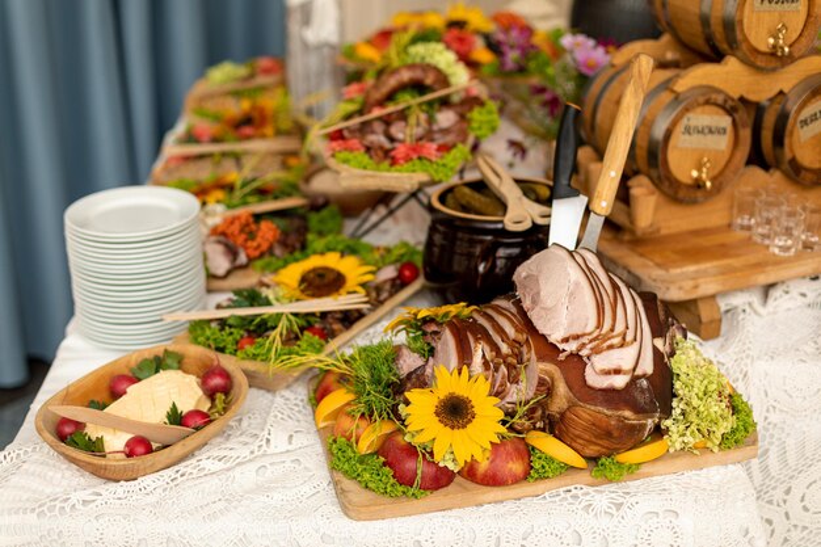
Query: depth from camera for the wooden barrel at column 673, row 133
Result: 1.85 meters.
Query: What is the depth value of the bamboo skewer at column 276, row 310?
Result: Estimated at 1.78 meters.
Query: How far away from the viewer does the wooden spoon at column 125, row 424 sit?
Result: The depth is 1.53 meters.
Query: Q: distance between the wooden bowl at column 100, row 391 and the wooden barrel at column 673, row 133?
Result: Just about 0.80 meters.
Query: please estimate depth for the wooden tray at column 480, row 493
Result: The camera is 1.51 meters from the wooden tray at column 480, row 493.
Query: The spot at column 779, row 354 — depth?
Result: Roughly 1.82 meters from the viewpoint.
